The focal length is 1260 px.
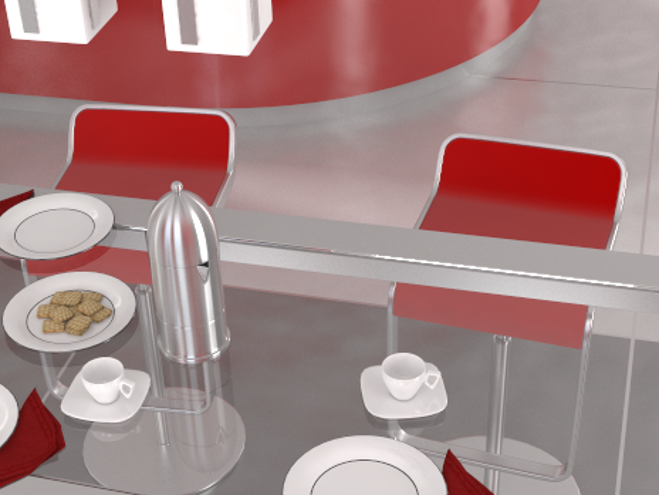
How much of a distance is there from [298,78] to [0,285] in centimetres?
251

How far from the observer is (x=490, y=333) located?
194 cm

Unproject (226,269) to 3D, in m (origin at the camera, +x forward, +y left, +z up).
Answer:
(2.10, 0.17, -0.04)

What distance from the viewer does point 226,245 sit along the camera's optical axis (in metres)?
2.15

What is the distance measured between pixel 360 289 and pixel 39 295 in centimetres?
52

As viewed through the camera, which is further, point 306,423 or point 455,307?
point 455,307

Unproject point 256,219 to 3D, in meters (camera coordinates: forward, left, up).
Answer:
(2.22, 0.13, 0.05)

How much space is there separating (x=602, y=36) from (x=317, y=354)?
3.52 meters

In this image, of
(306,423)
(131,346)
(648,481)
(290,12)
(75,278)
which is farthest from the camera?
(290,12)

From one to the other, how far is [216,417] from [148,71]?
286cm

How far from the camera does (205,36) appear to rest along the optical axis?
1.44m

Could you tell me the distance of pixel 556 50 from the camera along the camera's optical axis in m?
5.01

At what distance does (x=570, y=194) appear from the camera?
2.69m

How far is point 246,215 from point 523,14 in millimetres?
3003

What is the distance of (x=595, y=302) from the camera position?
1.99 metres

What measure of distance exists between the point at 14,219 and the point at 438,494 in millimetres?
989

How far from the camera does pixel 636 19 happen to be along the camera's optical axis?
522 cm

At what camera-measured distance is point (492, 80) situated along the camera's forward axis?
482 cm

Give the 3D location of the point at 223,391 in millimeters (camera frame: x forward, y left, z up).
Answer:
(1836, 155, -212)

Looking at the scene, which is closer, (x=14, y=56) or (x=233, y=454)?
(x=233, y=454)

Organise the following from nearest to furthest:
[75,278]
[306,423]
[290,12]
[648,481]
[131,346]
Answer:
[648,481] < [306,423] < [131,346] < [75,278] < [290,12]

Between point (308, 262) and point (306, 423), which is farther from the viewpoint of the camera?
point (308, 262)

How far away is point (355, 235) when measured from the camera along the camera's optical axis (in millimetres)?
2169
